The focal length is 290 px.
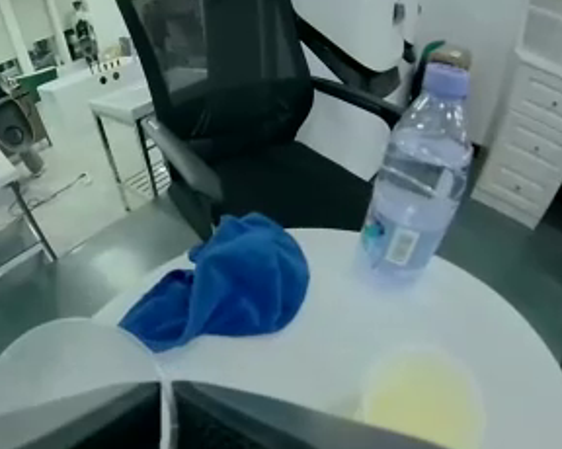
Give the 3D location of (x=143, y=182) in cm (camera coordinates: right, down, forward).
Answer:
(-84.9, -27.9, 170.5)

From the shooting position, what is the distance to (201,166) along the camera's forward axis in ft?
1.566

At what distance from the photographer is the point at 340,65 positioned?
0.868 meters

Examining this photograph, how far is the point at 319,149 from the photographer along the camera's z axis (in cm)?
98.4

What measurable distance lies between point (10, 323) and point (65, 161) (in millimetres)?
1930

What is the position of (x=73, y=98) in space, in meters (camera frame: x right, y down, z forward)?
(-2.224, -1.507, 2.601)

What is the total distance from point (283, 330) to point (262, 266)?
0.193 feet

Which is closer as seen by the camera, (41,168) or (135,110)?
(135,110)

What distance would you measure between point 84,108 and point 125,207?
2097mm

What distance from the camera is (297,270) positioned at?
271 mm

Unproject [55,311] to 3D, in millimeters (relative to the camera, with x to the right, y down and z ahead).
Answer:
(-872, 359, 900)

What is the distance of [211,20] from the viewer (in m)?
0.670

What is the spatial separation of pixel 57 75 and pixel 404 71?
5630 millimetres

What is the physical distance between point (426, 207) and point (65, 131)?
3709 millimetres

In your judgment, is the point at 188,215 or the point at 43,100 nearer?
the point at 188,215

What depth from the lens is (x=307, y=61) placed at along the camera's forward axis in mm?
826

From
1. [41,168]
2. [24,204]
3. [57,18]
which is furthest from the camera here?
[57,18]

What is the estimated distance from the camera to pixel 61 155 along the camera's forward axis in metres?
2.252

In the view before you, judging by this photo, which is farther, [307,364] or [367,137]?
[367,137]

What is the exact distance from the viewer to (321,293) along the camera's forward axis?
0.286 m

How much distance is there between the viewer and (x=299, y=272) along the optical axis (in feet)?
0.887

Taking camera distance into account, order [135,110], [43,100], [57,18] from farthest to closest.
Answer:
[57,18]
[43,100]
[135,110]

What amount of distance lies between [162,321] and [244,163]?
677 millimetres
